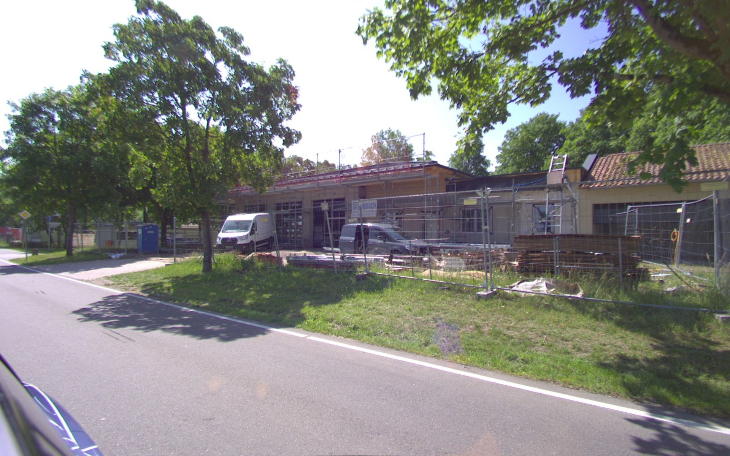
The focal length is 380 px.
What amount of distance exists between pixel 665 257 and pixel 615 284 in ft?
4.67

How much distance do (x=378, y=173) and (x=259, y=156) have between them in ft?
29.8

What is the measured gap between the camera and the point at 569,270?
7398 millimetres

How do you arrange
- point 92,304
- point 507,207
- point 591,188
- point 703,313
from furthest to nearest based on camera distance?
point 507,207, point 591,188, point 92,304, point 703,313

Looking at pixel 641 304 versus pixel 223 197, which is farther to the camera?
pixel 223 197

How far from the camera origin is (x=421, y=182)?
76.6 ft

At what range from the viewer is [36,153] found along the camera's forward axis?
2153 centimetres

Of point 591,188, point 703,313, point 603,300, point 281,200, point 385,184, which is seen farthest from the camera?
point 281,200

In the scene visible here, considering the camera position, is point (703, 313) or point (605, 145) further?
point (605, 145)

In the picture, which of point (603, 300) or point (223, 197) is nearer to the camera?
point (603, 300)

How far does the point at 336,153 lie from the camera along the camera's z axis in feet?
77.7

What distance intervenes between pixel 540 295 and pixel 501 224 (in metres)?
14.3

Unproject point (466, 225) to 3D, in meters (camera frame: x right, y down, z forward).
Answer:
(5.99, -0.05, 21.25)

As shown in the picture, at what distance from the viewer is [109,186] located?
74.9 ft

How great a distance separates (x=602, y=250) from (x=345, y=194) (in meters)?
20.5

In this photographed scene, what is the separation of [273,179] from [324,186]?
10.1 metres

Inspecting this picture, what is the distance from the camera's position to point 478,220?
69.1 ft

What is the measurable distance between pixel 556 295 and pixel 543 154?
43.3 meters

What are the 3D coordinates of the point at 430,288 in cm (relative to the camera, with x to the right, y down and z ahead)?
(150, 126, 796)

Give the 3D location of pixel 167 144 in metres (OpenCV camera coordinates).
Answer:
(-5.60, -2.34, 11.11)

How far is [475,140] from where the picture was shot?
23.4 feet

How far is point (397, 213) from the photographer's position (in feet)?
80.2

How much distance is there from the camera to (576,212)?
17.9 m
